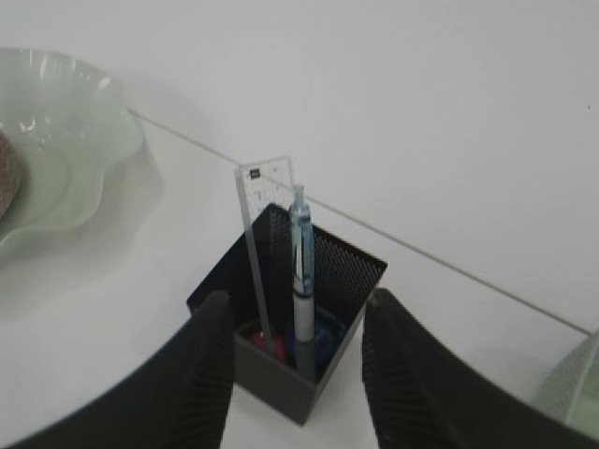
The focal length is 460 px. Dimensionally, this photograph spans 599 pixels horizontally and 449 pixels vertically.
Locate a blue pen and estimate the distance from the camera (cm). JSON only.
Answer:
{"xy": [301, 271], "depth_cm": 24.1}

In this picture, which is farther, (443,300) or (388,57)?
(388,57)

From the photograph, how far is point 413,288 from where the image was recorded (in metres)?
0.344

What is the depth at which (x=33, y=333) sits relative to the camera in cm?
30.7

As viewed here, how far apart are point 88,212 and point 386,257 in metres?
0.218

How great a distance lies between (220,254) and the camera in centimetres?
35.1

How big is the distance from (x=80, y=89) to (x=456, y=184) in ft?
1.098

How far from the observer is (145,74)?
0.470m

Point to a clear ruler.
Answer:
(255, 253)

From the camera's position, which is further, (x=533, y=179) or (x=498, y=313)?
(x=533, y=179)

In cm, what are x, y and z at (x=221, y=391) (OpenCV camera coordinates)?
(-1.7, 4.1, 10.1)

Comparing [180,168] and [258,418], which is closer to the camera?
[258,418]

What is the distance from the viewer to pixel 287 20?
0.539 metres

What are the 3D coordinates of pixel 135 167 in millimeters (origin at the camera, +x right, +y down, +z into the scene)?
(-144, -34, 399)

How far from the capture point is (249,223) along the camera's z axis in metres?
0.238

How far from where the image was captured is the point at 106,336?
1.016 ft

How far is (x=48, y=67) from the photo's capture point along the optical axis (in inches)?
15.54

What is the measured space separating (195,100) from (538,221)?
33.0 cm

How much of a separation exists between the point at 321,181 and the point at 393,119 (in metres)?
0.107
